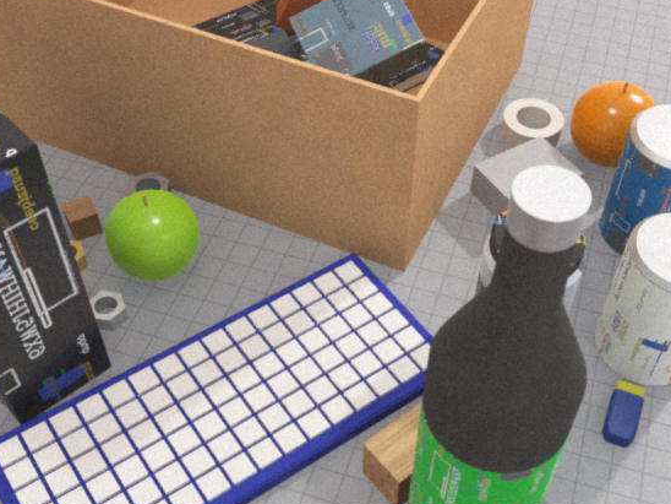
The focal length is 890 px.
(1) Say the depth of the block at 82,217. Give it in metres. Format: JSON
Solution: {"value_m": 0.711}
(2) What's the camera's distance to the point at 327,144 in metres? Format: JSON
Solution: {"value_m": 0.642}
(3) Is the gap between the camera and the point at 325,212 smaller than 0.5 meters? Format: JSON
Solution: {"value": false}
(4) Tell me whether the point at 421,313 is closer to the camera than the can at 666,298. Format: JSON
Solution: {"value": false}
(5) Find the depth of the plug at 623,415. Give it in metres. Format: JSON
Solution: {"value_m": 0.598}
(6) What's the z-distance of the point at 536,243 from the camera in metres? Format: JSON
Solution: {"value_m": 0.336}
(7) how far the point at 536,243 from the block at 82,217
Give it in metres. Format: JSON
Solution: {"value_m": 0.466}
